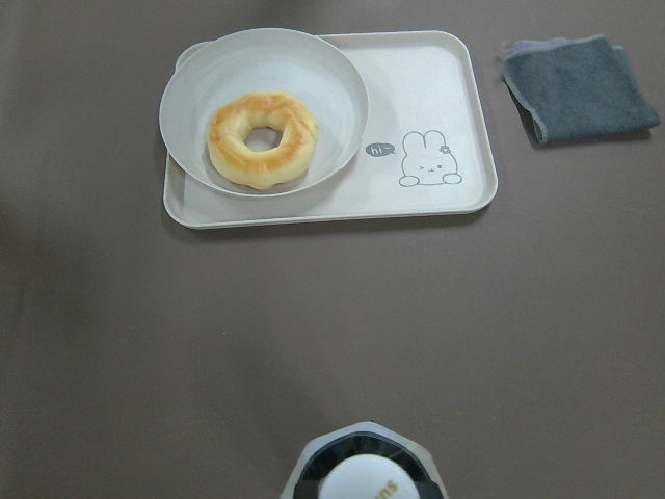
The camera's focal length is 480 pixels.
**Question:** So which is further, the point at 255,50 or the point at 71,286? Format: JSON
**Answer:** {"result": "point at 255,50"}

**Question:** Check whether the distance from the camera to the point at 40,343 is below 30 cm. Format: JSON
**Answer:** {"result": false}

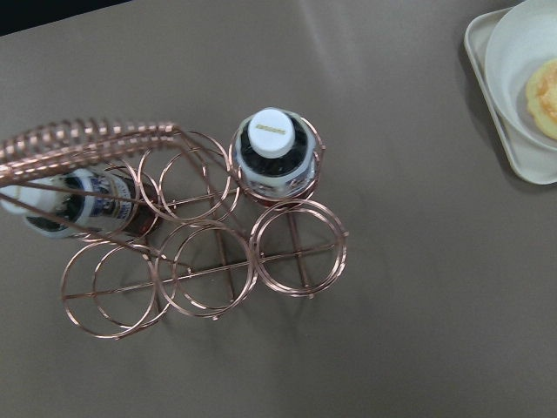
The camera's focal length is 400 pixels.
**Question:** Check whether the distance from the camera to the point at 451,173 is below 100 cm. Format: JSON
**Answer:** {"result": true}

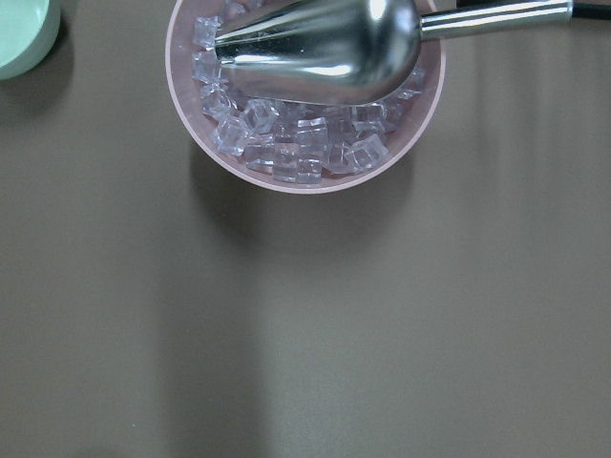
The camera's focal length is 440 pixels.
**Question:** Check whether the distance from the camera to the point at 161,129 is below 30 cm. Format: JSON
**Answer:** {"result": false}

